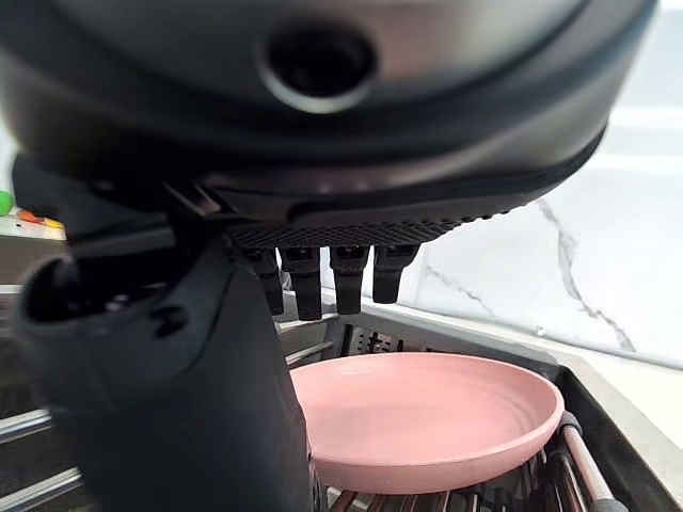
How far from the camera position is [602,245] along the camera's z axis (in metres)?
0.379

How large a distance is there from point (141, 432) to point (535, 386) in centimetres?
23.7

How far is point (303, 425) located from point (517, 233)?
1.360 ft

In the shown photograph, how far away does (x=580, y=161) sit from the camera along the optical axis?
62 mm

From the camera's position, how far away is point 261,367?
0.067 metres

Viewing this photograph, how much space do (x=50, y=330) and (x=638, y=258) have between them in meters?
0.496

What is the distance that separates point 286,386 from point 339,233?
0.040 m

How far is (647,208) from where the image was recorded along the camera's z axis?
0.355 meters

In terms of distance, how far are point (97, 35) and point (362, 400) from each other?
273 millimetres

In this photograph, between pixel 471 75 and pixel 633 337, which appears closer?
pixel 471 75

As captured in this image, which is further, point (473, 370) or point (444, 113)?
point (473, 370)

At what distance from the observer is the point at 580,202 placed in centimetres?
38.4

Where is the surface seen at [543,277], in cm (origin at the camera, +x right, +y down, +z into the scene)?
(25.9, 1.3, 41.1)

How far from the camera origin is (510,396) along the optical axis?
22.4cm

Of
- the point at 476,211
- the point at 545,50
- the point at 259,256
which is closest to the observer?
the point at 545,50

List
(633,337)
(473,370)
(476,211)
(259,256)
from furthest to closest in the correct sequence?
(633,337), (473,370), (259,256), (476,211)

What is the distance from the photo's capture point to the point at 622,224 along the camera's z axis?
0.367 m

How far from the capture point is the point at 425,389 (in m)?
0.266

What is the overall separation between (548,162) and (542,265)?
41.5cm

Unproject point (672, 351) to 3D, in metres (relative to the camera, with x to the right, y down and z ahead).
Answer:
(0.372, 0.093, 0.355)

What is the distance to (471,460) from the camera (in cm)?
12.8

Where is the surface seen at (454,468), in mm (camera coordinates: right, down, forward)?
(45, 80, 129)
